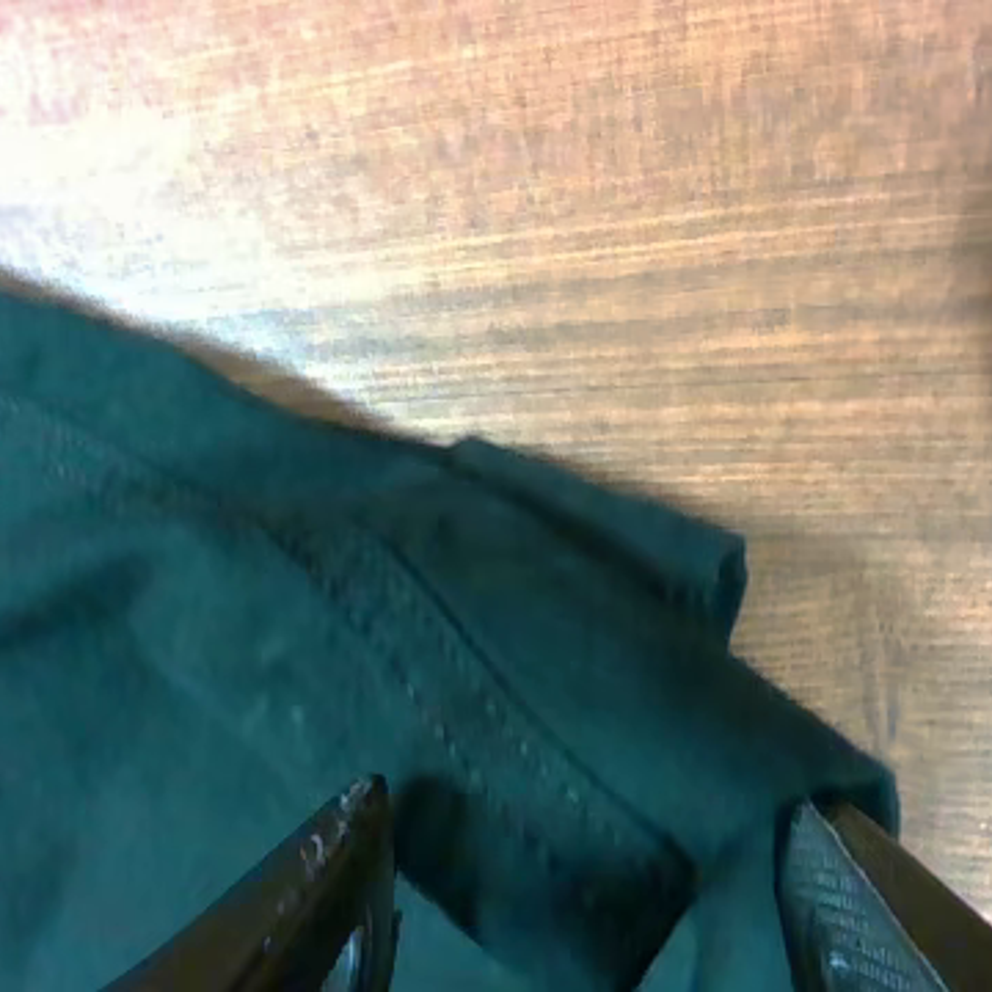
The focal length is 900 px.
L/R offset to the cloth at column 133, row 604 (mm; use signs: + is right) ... -93
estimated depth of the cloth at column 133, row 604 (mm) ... 173
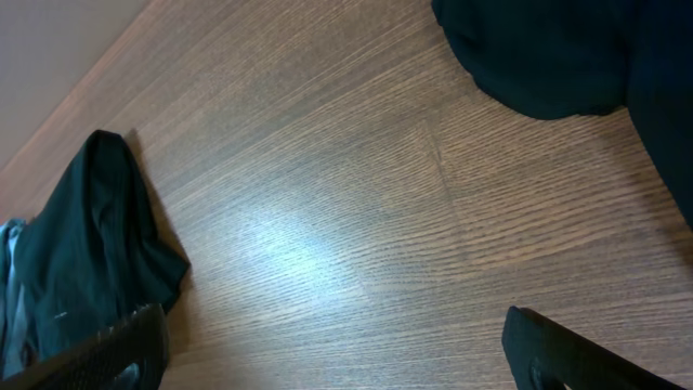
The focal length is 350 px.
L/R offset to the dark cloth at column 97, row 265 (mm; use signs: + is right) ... -252
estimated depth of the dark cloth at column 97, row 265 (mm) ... 355
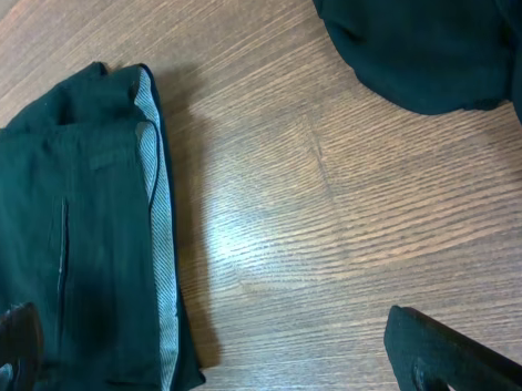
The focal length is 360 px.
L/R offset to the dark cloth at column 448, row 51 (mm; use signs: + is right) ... +107
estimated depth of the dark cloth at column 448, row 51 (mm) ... 170
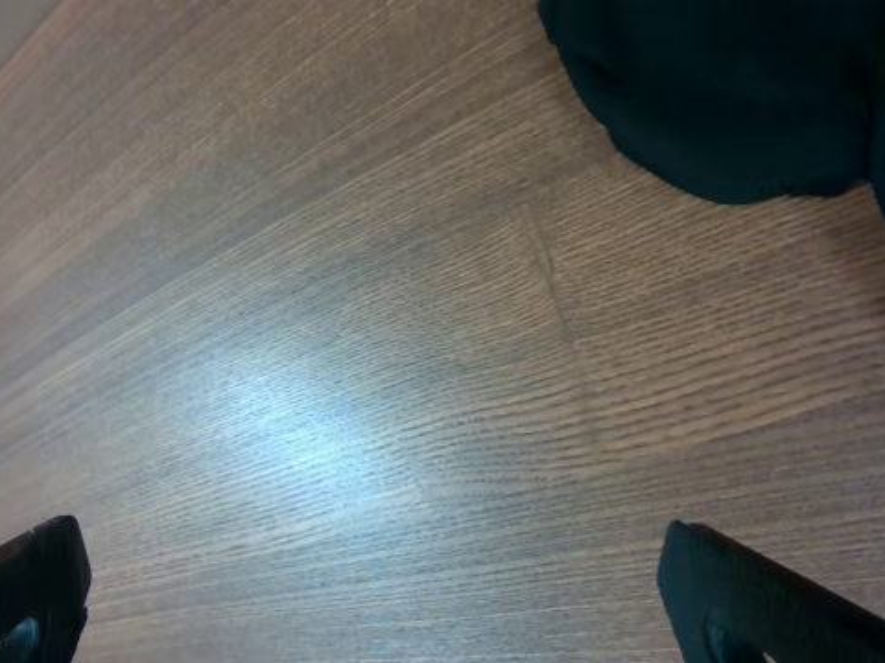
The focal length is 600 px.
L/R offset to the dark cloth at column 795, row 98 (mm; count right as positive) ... +113
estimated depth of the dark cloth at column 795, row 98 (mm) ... 165
